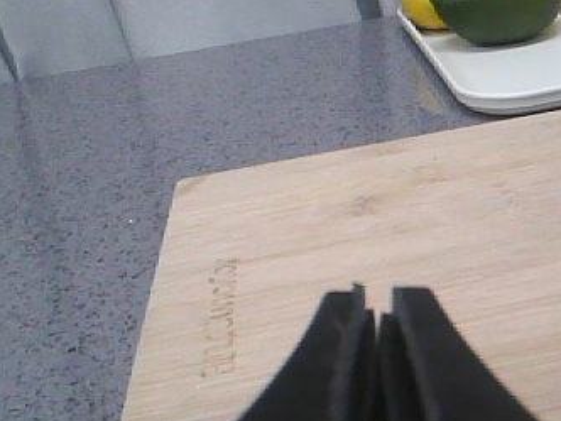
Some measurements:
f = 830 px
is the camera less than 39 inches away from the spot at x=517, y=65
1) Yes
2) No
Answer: 1
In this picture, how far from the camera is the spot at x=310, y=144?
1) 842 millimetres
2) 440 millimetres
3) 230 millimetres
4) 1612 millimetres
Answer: 2
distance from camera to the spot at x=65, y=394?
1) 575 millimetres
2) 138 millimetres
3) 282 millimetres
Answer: 3
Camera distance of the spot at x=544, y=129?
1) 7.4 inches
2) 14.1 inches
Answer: 2
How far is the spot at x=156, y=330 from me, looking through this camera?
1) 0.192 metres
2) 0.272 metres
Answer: 2
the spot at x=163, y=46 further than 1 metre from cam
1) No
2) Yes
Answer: 1
